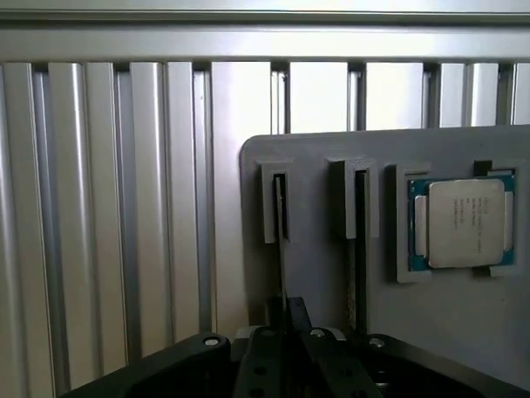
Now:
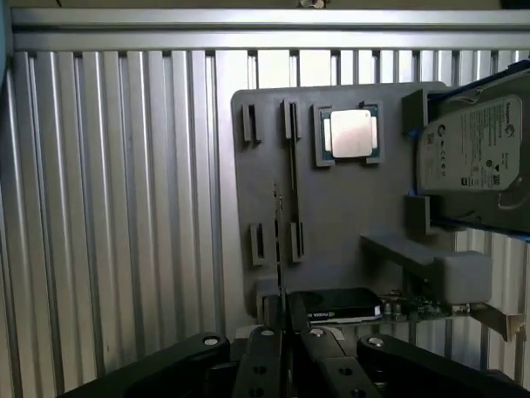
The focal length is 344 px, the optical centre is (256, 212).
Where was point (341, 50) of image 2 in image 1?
[443, 62]
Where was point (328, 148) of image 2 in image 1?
[420, 251]
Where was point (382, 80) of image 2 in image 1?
[516, 117]
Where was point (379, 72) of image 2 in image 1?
[511, 101]
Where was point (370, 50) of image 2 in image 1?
[496, 62]
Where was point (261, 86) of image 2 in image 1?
[294, 126]
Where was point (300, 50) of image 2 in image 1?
[368, 62]
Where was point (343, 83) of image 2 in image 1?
[444, 121]
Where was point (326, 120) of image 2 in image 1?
[420, 197]
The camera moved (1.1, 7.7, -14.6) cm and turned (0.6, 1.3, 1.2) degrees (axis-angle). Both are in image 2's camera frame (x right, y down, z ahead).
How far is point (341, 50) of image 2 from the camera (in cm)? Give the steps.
Match in image 1: (443, 62)
Lens distortion: small
Corrected for the turn = (443, 62) rotated by (-0.6, -1.3, -1.2) degrees = (429, 64)
Disparity in x = 429 - 341 = 88 px
Pixels from centre = 429 - 256 = 173 px
Depth = (focal length · move right - pixels from centre · move ahead) / disparity = (344 · 1.1 - 173 · (-14.6)) / 88 = (378.4 - (-2525.8)) / 88 = 2904.2 / 88 = 33.0 cm
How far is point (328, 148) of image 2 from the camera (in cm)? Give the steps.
Match in image 1: (420, 251)
Lens distortion: small
Corrected for the turn = (420, 251) rotated by (-0.6, -1.3, -1.2) degrees = (412, 251)
Disparity in y = 251 - 148 = 103 px
Pixels from centre = 251 - 212 = 39 px
Depth = (focal length · move down - pixels from centre · move ahead) / disparity = (344 · 7.7 - 39 · (-14.6)) / 103 = (2648.8 - (-569.4)) / 103 = 3218.2 / 103 = 31.2 cm
